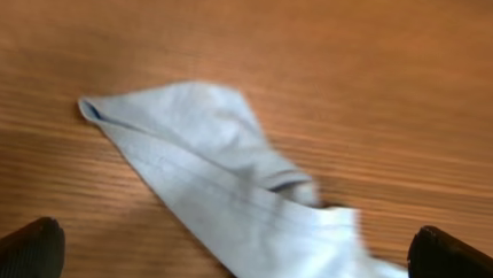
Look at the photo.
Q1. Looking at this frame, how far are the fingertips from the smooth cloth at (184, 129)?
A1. Looks like 106 millimeters.

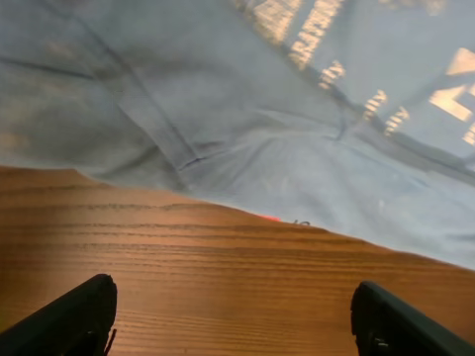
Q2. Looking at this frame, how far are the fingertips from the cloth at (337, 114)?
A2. Looks like 149 millimeters.

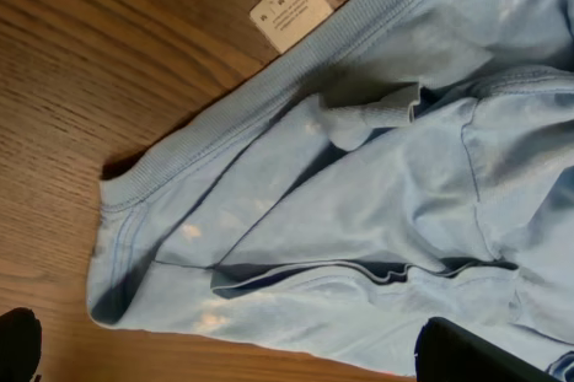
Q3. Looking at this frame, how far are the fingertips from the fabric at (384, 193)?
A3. Looks like 144 millimeters.

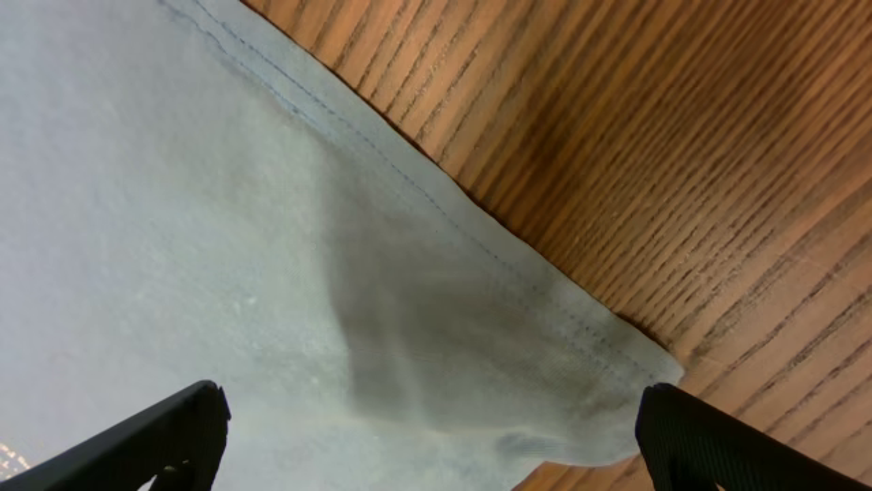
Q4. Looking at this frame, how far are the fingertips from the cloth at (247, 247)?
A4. Looks like 93 millimeters.

